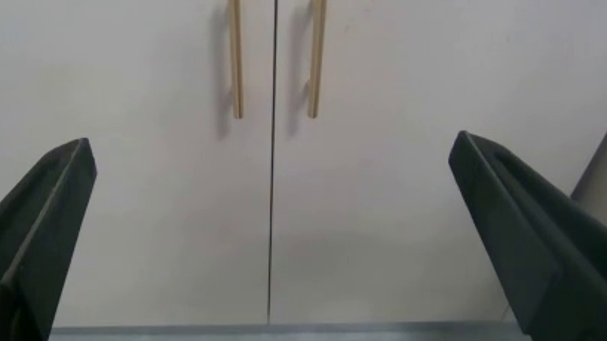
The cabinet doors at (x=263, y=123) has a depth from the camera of 22.7in.
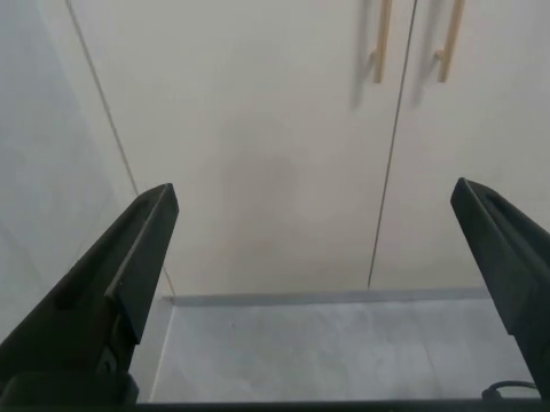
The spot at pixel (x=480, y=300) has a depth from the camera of 34.0in.
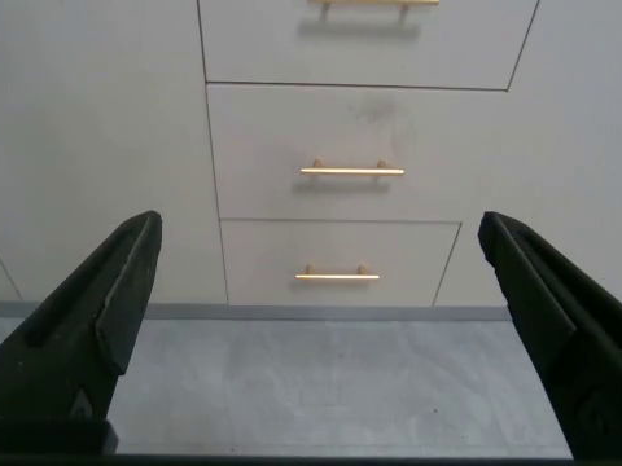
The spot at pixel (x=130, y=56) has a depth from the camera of 21.5in.
